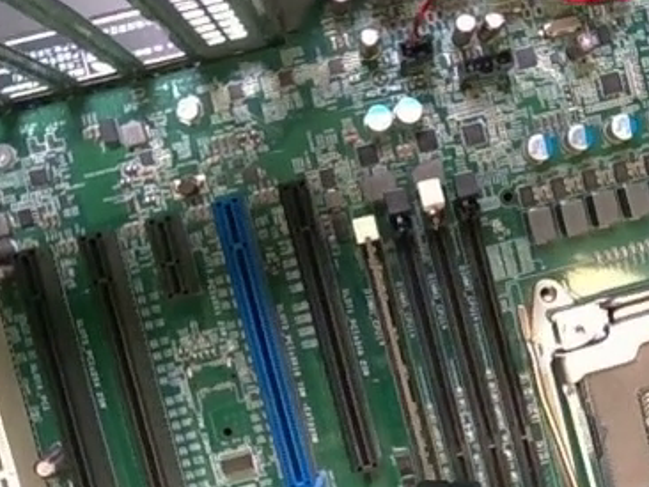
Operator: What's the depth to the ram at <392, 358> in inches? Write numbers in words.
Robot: Eight inches
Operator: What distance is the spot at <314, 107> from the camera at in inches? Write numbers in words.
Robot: Nine inches
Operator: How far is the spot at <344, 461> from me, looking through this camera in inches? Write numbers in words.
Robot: Nine inches
